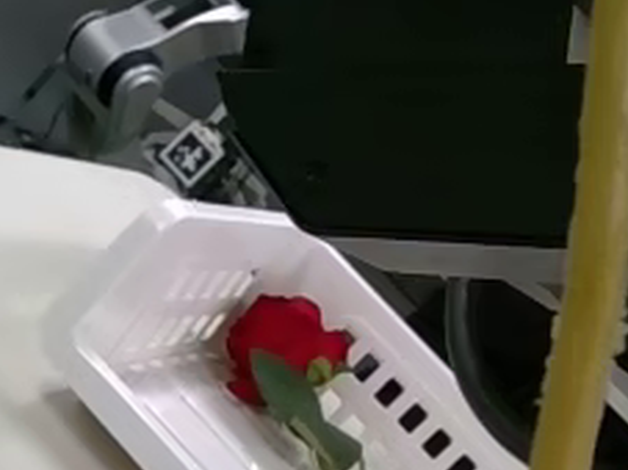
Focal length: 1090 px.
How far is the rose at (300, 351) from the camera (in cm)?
74.2
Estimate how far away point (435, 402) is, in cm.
77.6
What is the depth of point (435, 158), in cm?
11.9
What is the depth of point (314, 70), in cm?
12.7
